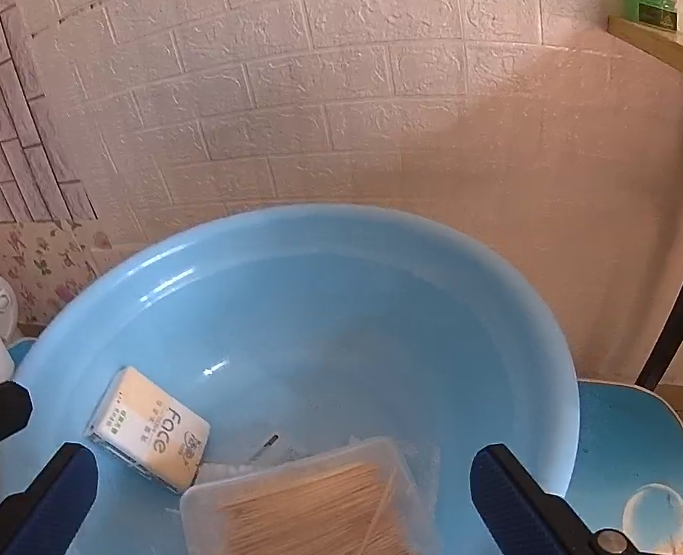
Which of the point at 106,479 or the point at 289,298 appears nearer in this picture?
the point at 106,479

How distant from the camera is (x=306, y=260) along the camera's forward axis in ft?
0.906

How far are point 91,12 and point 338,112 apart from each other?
42.8 cm

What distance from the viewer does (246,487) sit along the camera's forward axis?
161mm

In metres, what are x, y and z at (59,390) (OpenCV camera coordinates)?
(-0.145, 0.057, 0.190)

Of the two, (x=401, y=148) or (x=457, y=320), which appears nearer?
(x=457, y=320)

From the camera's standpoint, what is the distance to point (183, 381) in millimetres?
266

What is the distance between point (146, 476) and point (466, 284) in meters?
0.202

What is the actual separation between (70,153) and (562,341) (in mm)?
857

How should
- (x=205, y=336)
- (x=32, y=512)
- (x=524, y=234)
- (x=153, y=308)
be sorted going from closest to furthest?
(x=32, y=512)
(x=153, y=308)
(x=205, y=336)
(x=524, y=234)

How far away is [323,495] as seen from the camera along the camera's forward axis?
0.159 m

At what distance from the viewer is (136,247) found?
0.833 metres

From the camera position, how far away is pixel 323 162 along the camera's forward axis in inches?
25.44

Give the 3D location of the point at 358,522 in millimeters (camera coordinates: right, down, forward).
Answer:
(9, 93, 151)

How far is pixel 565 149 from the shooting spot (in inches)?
21.46

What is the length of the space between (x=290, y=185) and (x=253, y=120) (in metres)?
0.119

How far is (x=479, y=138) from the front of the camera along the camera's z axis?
57.1 centimetres

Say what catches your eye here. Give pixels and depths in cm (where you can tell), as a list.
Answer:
- clear toothpick box [309, 532]
- blue basin [523, 326]: 18.3 cm
- small white carton [148, 434]: 20.8 cm
